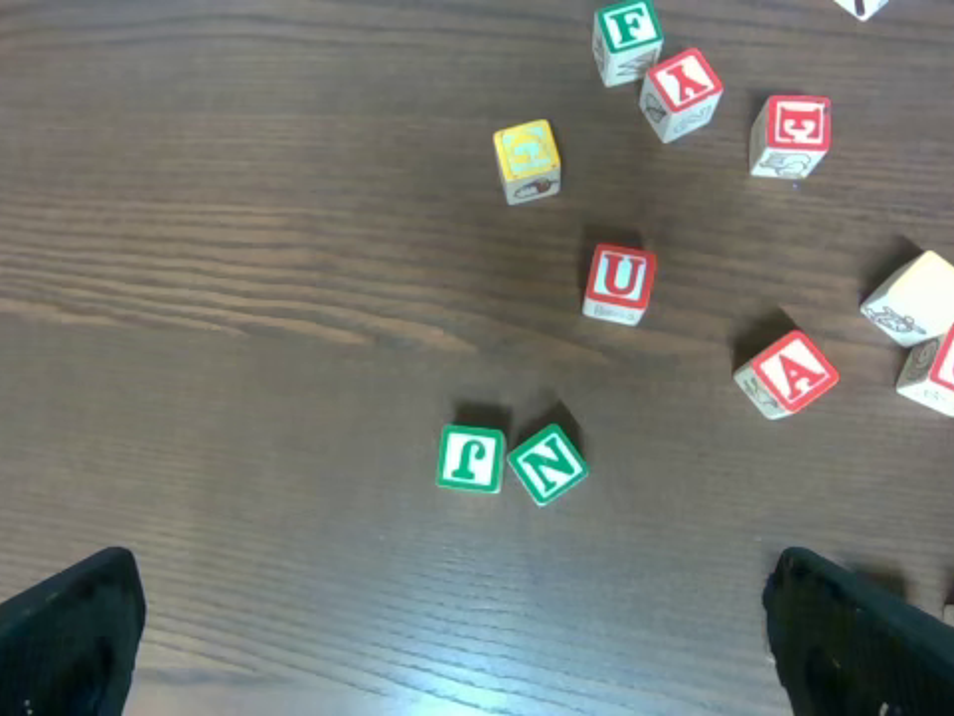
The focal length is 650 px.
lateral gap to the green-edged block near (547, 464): 0.05 metres right
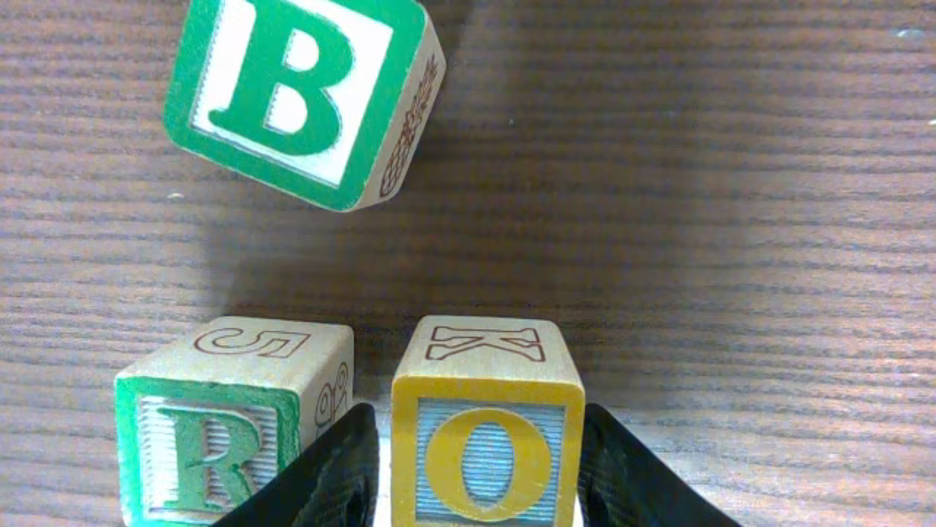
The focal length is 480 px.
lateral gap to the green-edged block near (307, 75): 0.02 metres left
